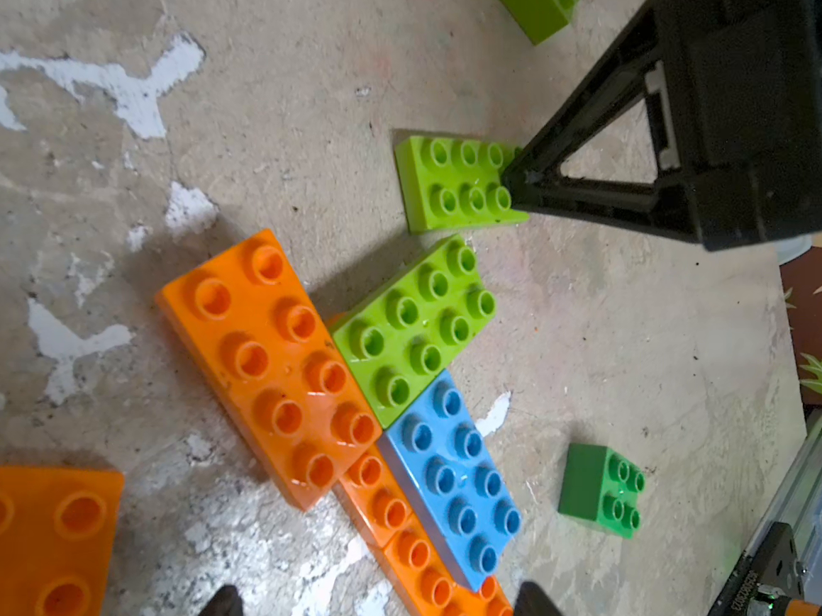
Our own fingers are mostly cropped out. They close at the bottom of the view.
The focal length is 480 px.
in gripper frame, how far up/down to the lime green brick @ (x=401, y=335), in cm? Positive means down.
-2.2
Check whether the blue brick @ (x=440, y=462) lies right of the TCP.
Yep
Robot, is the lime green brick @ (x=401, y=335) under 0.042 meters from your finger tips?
Nope
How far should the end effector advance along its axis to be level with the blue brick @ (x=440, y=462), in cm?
5.8
